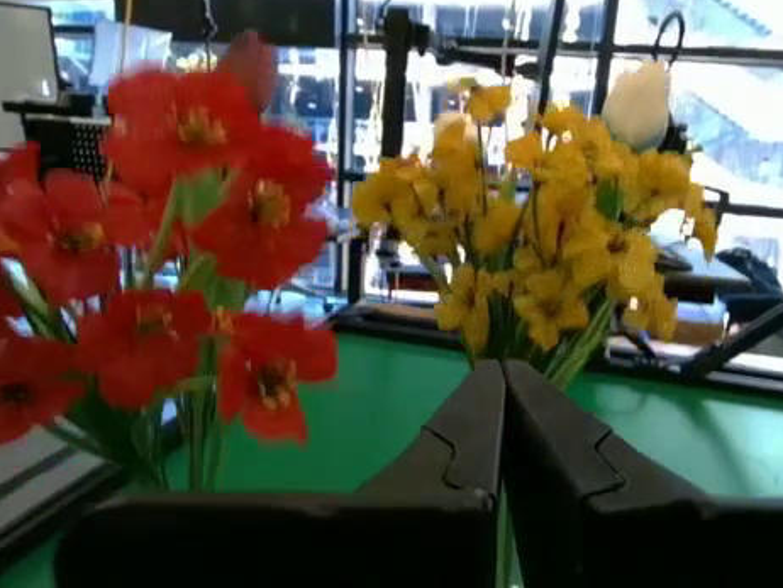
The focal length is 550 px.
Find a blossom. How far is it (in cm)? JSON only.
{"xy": [139, 336], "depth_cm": 17.7}
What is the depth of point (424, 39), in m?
1.133
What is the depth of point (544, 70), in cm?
105.6
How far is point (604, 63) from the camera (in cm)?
345.8
